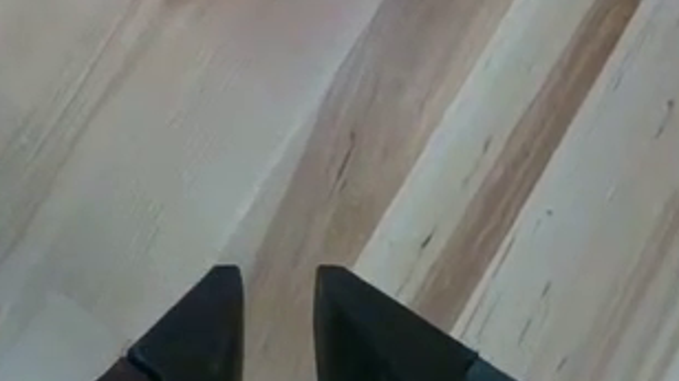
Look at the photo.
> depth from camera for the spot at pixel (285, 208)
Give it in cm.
26.8 centimeters
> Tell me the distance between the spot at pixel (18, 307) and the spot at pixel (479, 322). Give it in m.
0.171 meters
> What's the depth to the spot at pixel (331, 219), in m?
0.272 meters
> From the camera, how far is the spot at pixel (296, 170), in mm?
270 millimeters
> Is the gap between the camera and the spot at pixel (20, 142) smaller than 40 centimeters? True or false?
true
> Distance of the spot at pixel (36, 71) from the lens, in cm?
25.1 centimeters
